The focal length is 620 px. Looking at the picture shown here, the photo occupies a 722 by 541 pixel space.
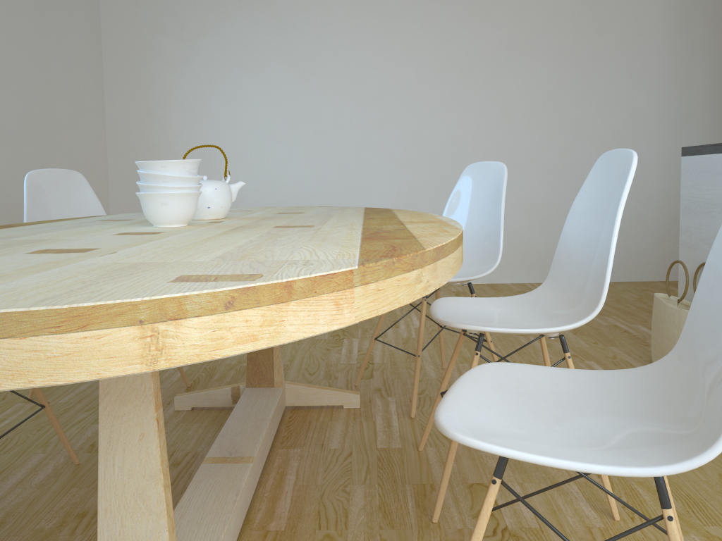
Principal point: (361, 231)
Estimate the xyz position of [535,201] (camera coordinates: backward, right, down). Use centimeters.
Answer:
(-491, 137, -24)

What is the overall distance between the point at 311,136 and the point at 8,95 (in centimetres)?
209

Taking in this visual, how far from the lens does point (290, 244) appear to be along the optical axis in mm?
1011

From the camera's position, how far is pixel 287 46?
15.9 ft

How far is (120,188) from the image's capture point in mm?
4937

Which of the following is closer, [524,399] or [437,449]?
[524,399]

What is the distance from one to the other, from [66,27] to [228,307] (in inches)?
173

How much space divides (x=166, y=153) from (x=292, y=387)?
3.17 meters

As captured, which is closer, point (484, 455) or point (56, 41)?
point (484, 455)

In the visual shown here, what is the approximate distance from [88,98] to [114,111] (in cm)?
30

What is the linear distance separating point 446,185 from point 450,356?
7.26 feet

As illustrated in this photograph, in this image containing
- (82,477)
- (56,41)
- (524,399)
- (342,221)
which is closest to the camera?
(524,399)

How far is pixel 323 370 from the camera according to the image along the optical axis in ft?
9.02

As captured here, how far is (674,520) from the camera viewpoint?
0.81m

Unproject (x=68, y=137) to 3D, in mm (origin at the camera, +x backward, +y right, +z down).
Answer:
(-4274, -2007, -645)

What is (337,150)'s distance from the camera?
4897 mm

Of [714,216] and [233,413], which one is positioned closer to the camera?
[233,413]

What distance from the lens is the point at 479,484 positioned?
169 cm

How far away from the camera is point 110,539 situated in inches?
38.8

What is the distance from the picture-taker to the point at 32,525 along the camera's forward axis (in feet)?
5.01

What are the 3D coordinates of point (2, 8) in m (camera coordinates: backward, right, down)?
(-3.52, -2.02, -1.26)

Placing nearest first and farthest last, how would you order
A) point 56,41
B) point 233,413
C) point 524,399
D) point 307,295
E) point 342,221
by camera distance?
1. point 307,295
2. point 524,399
3. point 342,221
4. point 233,413
5. point 56,41

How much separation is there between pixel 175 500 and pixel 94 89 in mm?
3862
